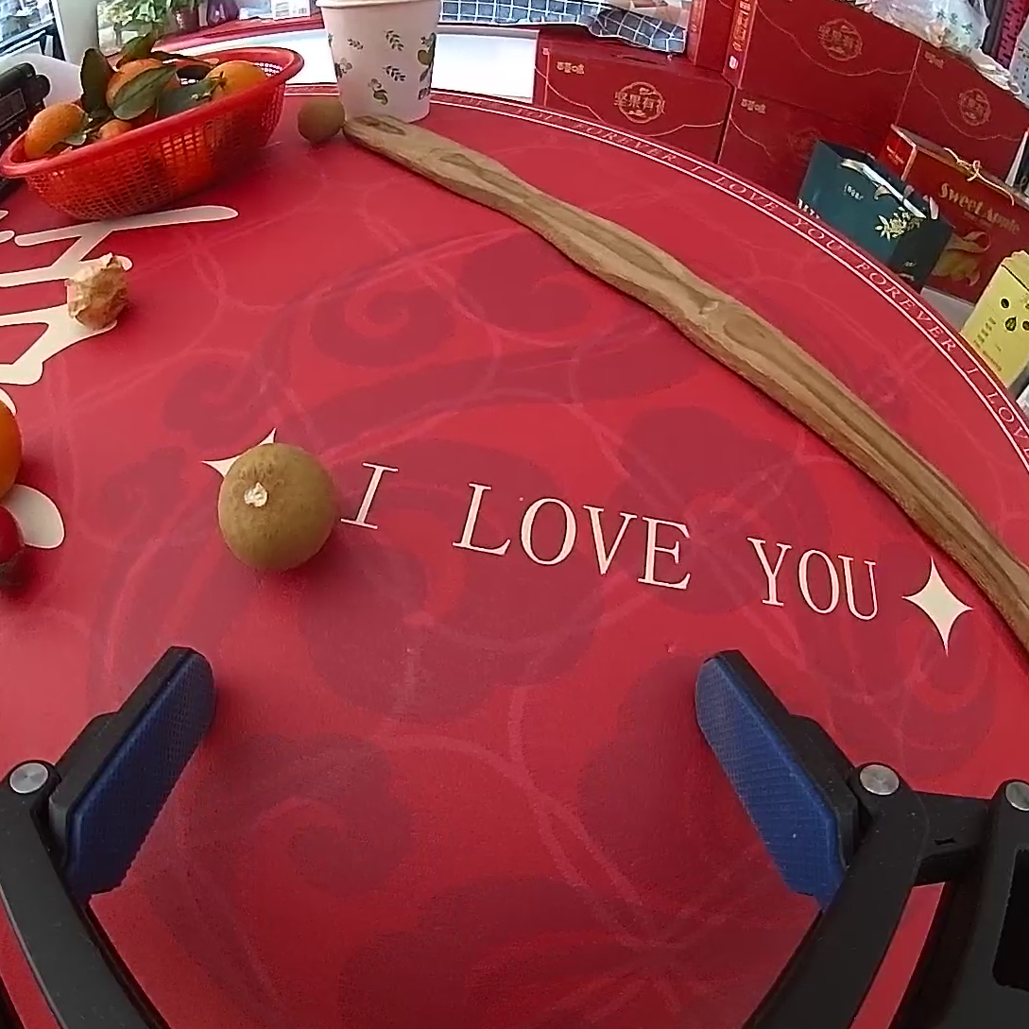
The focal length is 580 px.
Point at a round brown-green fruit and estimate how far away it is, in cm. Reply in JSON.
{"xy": [277, 500], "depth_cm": 11.1}
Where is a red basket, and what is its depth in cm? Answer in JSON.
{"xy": [151, 167], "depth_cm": 20.2}
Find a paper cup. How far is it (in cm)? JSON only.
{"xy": [382, 26], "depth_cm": 23.0}
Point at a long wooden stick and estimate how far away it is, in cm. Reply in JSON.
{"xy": [780, 371], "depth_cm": 15.7}
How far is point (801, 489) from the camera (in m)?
0.142
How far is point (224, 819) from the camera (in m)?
0.095
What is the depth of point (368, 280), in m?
0.191
